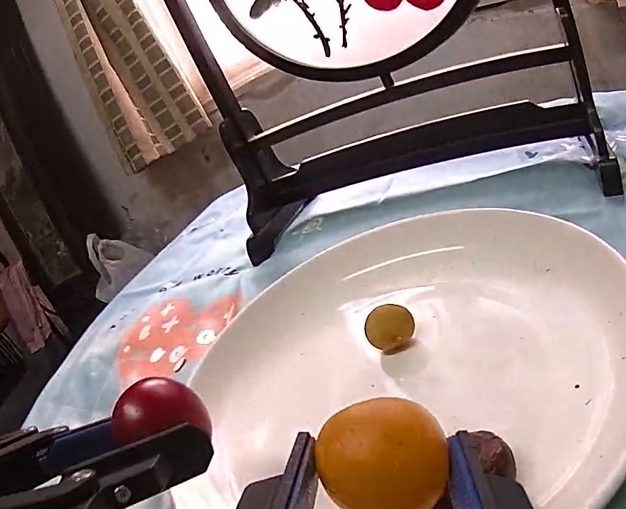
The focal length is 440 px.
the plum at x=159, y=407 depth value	14.1 cm
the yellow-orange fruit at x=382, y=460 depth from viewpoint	9.7 cm
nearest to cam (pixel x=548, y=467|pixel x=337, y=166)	pixel x=548, y=467
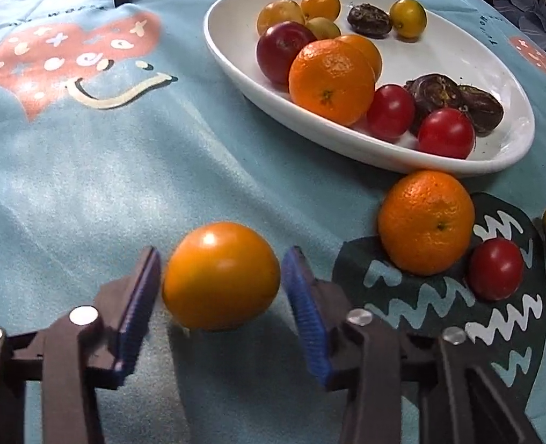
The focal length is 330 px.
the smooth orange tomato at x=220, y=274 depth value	10.0 cm
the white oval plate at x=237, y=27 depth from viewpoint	21.6 cm
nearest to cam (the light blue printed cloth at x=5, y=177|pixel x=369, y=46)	the light blue printed cloth at x=5, y=177
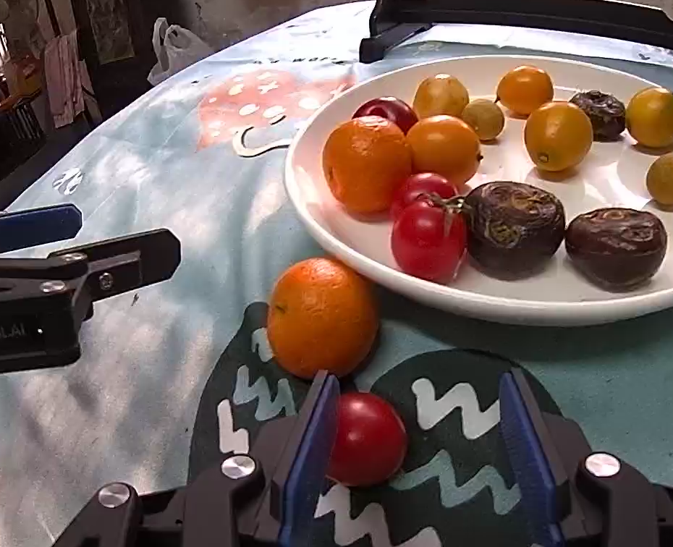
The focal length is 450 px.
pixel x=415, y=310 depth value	17.9 cm
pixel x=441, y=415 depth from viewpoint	14.3 cm
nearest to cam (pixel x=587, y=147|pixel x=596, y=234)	pixel x=596, y=234
